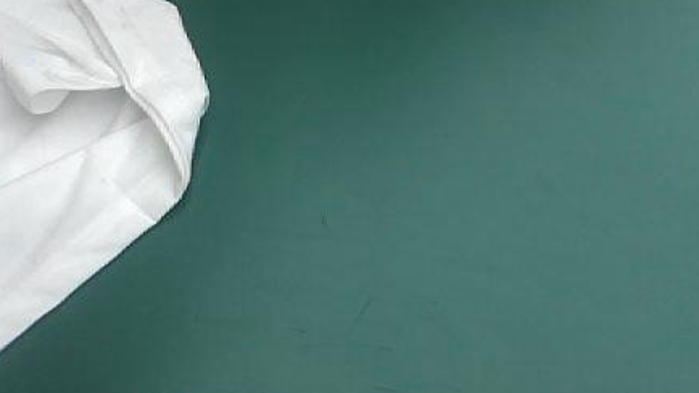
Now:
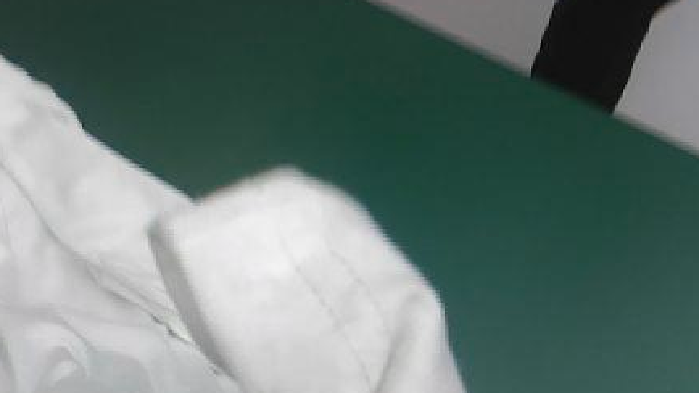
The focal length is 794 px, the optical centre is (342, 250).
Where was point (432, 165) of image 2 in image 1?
out of view
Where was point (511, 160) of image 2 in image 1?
out of view
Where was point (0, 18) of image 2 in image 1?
out of view
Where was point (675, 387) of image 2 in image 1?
out of view
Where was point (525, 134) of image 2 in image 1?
out of view
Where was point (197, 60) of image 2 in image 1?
out of view
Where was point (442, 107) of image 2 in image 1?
out of view
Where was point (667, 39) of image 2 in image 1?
out of view
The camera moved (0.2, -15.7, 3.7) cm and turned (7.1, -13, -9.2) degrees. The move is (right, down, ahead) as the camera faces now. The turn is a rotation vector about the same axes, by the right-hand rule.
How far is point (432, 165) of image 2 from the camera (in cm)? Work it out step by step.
Same point in image 1: out of view, so can't triangulate
Depth ≈ 53.7 cm
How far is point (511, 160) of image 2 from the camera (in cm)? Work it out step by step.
Same point in image 1: out of view, so can't triangulate
Depth ≈ 53.7 cm
